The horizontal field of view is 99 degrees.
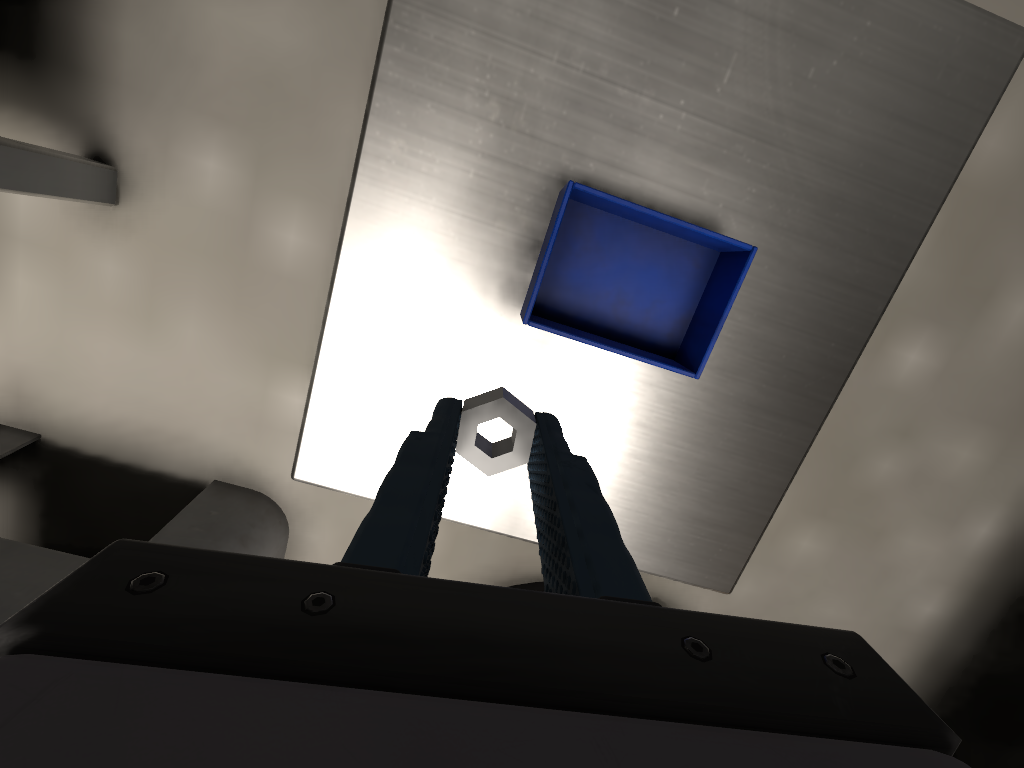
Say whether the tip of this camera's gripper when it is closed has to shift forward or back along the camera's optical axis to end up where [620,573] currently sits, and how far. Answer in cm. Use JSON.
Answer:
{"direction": "back", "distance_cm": 10.7}

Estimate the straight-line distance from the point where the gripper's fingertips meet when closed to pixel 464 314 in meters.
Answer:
0.175

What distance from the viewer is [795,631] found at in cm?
7.7

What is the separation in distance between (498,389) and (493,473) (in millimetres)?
38

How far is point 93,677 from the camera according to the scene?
0.049 metres

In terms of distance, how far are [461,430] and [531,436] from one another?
3.1cm

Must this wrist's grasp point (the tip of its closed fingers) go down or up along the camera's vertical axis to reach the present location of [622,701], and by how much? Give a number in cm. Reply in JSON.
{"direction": "down", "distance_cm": 2.1}

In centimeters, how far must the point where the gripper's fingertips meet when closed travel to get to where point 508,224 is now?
19.9

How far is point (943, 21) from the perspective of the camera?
311mm

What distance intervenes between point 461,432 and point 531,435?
3.1 cm

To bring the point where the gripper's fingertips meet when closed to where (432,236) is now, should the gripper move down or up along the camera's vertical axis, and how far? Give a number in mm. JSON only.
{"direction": "up", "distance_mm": 137}

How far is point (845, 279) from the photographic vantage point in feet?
1.180

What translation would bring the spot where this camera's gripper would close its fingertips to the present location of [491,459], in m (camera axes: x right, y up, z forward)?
(-0.001, -0.013, -0.011)

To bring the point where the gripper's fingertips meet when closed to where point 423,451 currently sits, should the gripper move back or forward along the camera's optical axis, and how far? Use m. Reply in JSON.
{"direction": "back", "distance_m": 0.065}

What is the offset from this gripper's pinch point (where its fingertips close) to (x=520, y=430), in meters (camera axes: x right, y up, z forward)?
(0.012, 0.001, -0.015)

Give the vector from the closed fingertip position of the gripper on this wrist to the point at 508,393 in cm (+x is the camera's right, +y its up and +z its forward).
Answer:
(0.6, 1.7, -0.6)

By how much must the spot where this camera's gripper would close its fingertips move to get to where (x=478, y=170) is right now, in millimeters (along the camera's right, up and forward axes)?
(-17, 183, 124)

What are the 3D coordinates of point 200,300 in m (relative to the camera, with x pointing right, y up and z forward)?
(-0.306, 0.082, 0.431)

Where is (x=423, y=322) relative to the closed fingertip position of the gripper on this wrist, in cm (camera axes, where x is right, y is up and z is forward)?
(-6.5, 7.2, 15.5)

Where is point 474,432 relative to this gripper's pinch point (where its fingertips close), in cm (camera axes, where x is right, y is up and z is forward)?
(-0.8, 0.0, -1.5)
